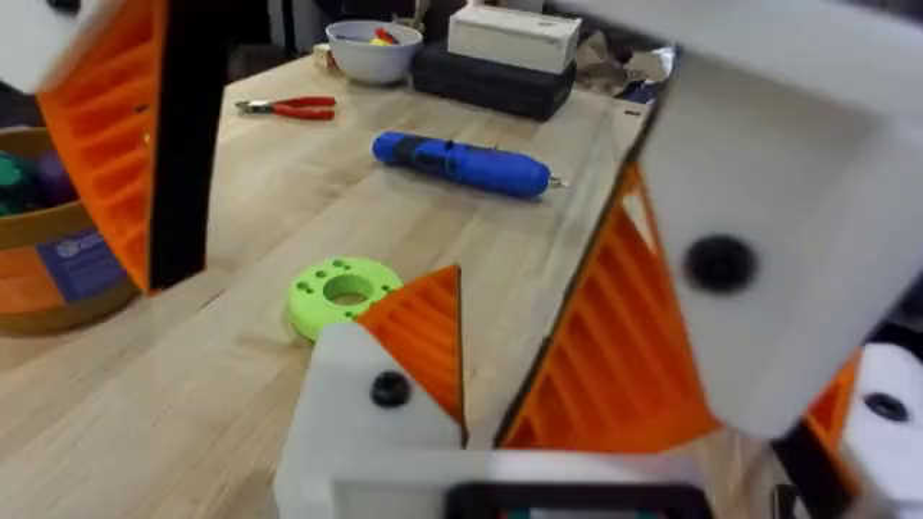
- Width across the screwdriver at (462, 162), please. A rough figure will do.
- 4 centimetres.
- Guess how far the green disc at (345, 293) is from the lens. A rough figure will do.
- 42 centimetres.
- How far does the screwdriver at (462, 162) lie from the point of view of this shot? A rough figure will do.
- 58 centimetres.
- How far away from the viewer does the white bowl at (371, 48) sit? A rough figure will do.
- 79 centimetres.
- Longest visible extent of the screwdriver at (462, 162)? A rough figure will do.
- 21 centimetres.
